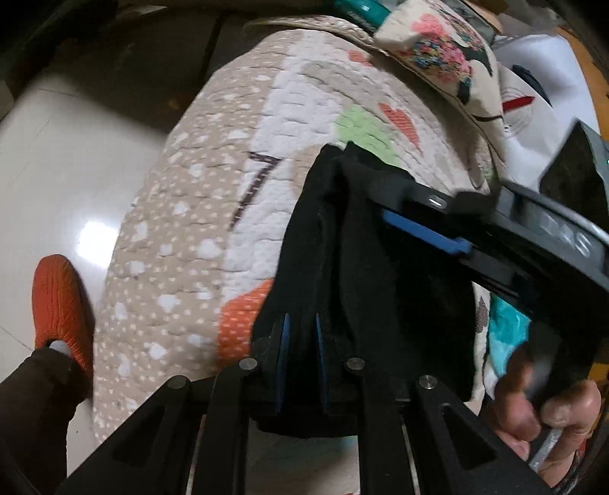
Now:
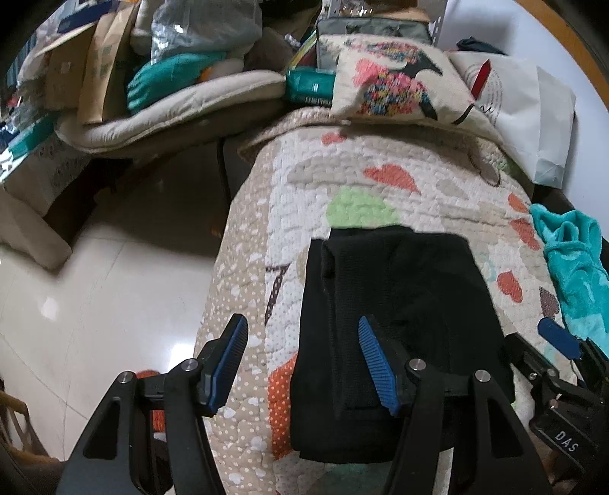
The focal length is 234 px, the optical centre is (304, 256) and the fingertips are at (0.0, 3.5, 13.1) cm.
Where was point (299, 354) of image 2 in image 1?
[274, 287]
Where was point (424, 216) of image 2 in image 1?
[419, 177]
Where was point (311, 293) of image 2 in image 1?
[305, 208]
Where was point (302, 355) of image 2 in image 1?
[278, 290]
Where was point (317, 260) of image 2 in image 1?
[324, 173]
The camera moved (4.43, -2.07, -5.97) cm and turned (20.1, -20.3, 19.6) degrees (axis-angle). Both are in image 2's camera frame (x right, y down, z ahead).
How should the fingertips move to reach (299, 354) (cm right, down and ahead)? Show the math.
In image 1: (274, 287)
Lens distortion: small
Without the rotation = (274, 287) rotated by (-20.1, 20.3, -19.6) degrees = (389, 374)
Parallax in x = 389 - 299 = 90 px
Pixels from centre = 389 - 304 = 85 px
Depth = (focal length * move right - pixels from centre * move ahead) / parallax = (234 * 4.43 - 85 * (-5.97)) / 90 = (1036.62 - (-507.45)) / 90 = 1544.07 / 90 = 17.2 cm
Right of the camera: about -0.3 cm
Down from the camera: about 7.6 cm
From the fingertips = (right, down, depth) - fingertips = (-0.3, 7.6, 17.2) - (0.0, 3.5, 13.1) = (-0.3, 4.1, 4.1) cm
If I closed now, would that point be between the fingertips? no
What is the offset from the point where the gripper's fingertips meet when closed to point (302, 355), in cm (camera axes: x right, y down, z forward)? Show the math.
In image 1: (278, 290)
Lens distortion: small
Without the rotation = (278, 290) rotated by (-20.1, 20.3, -19.6) degrees = (395, 377)
Parallax in x = 395 - 302 = 93 px
Pixels from centre = 395 - 304 = 91 px
Depth = (focal length * move right - pixels from centre * move ahead) / parallax = (234 * 4.43 - 91 * (-5.97)) / 93 = (1036.62 - (-543.27)) / 93 = 1579.89 / 93 = 17.0 cm
Right of the camera: about -0.1 cm
Down from the camera: about 7.6 cm
From the fingertips = (right, down, depth) - fingertips = (-0.1, 7.6, 17.0) - (0.0, 3.5, 13.1) = (-0.1, 4.1, 3.9) cm
If I closed now, would that point be between the fingertips? no
